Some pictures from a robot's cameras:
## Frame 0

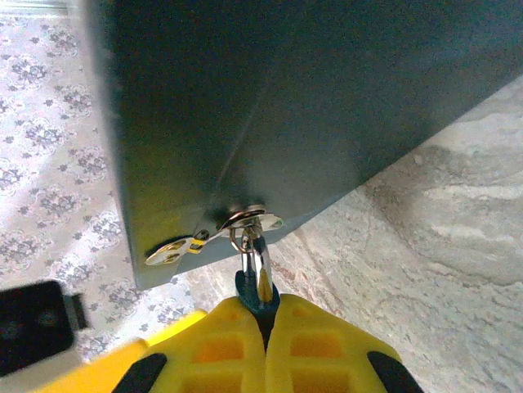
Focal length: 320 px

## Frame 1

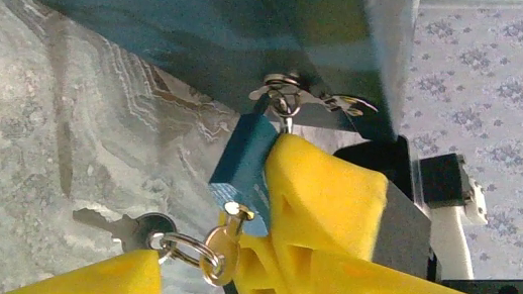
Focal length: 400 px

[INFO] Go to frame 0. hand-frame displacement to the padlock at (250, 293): Left 0.2 inches, up 0.5 inches and back 0.1 inches.
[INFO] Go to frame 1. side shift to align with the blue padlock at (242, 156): Right 0.1 inches.
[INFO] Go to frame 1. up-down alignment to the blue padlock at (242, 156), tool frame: Up 0.9 inches.
